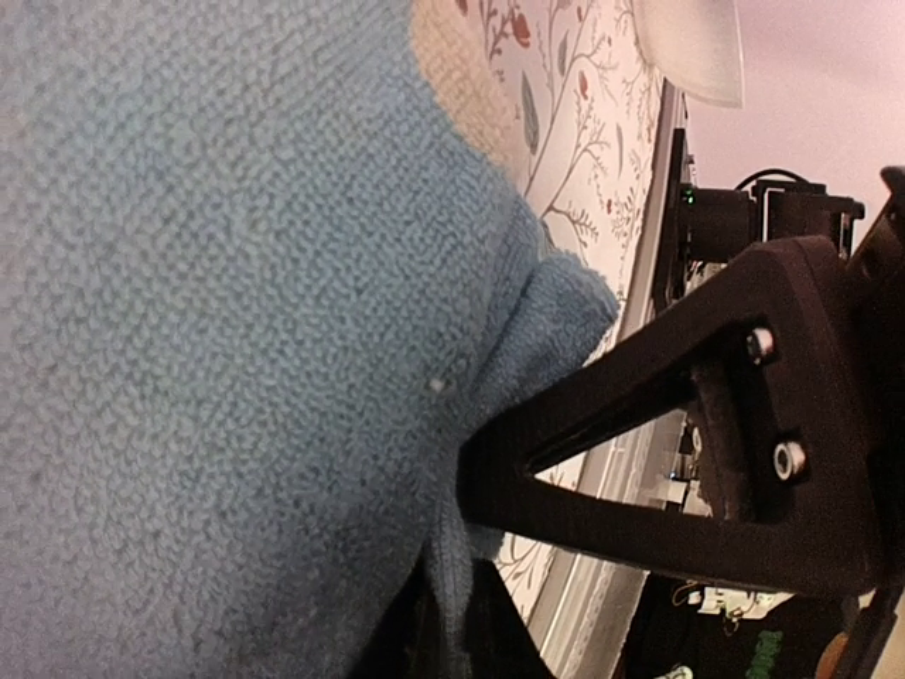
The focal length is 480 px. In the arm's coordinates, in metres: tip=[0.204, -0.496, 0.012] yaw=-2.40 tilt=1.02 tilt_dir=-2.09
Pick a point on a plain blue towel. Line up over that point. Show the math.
Plain blue towel: at (212, 354)
Going straight down, the gripper lands at: (449, 576)
Offset right in the picture ≈ -0.046 m
Offset up in the picture ≈ 0.057 m
Picture right, in the arm's axes = (cos(yaw), sin(yaw)) = (cos(-2.40), sin(-2.40)) = (-0.737, -0.675)
Picture up, in the arm's axes = (-sin(yaw), cos(yaw)) = (0.675, -0.737)
Move = offset right * picture right + offset up * picture up = -0.046 * (-0.737, -0.675) + 0.057 * (0.675, -0.737) = (0.072, -0.011) m
Goal = tip + move = (0.204, -0.496) + (0.072, -0.011) = (0.276, -0.507) m
Length of the move = sqrt(0.072^2 + (-0.011)^2) = 0.073 m
Already lined up (within 0.02 m)? 0.073 >= 0.02, so no
